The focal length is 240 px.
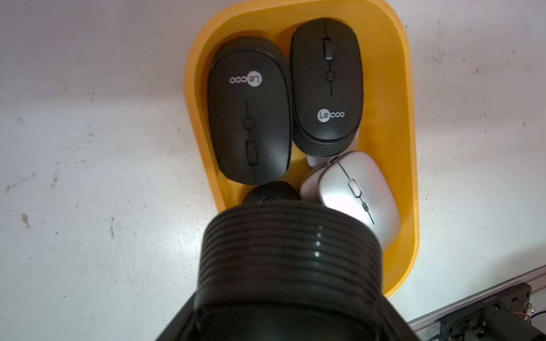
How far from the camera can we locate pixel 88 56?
17.7 centimetres

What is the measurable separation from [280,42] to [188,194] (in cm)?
14.4

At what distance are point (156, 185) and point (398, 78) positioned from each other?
220 mm

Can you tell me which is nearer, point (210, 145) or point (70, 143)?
point (210, 145)

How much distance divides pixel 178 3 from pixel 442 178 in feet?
1.10

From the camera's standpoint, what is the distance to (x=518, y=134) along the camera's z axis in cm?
31.2

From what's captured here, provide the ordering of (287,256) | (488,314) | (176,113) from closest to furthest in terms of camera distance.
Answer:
(287,256)
(176,113)
(488,314)

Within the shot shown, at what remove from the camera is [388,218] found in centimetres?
20.6

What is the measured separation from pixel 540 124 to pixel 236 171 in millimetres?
445

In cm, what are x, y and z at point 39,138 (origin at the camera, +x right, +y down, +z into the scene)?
(-16.9, -2.2, 18.1)

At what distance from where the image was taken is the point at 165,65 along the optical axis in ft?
0.62

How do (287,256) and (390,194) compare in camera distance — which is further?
(390,194)

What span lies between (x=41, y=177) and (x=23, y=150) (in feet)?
0.07

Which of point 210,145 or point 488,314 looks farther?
point 488,314

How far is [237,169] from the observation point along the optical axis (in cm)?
16.9

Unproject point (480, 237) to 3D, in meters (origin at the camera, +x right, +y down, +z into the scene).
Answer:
(0.311, 0.094, 0.337)

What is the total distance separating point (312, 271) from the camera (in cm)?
6.3

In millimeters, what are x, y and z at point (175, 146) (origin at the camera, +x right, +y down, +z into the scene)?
(-82, -19, 205)

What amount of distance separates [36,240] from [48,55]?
5.17 inches

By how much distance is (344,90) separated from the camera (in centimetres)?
17.5

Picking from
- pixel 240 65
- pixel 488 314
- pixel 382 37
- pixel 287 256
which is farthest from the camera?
pixel 488 314

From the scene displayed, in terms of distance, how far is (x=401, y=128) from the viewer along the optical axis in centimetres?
20.2

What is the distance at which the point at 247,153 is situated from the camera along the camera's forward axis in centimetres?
16.4
